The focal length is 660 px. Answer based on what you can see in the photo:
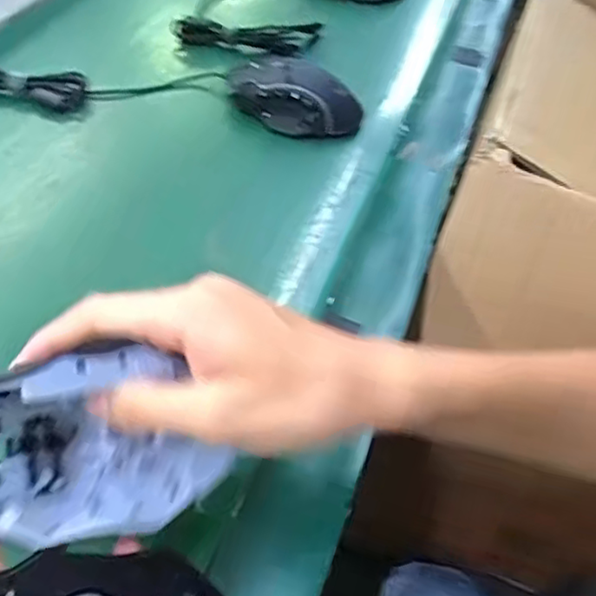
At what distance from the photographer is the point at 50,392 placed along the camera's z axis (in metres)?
0.253

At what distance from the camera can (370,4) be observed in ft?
2.353

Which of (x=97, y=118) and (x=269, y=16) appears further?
(x=269, y=16)

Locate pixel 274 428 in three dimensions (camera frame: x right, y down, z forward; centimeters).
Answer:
(-0.9, 5.1, 25.8)

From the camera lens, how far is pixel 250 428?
0.256 m

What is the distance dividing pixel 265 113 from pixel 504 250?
0.736 feet

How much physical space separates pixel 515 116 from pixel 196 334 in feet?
1.099

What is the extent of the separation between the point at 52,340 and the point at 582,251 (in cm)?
33.7

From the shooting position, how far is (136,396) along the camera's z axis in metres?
0.259

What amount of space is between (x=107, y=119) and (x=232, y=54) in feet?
0.486

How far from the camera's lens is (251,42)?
0.609 m

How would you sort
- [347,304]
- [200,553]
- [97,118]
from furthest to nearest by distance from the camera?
[97,118] > [347,304] > [200,553]

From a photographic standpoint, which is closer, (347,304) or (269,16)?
(347,304)

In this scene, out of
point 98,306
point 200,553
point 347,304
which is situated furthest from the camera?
point 347,304

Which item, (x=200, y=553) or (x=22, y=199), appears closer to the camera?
(x=200, y=553)

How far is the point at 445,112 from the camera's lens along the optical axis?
585 mm

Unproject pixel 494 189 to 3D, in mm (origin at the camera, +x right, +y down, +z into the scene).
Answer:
(128, -71, 436)

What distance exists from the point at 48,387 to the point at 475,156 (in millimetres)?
320

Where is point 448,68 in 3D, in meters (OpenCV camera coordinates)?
(0.143, -0.219, 0.629)

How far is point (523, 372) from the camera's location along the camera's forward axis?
0.308m

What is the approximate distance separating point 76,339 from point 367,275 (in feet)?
0.728

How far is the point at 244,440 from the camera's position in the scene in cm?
25.7

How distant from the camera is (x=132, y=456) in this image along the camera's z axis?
29.2 cm
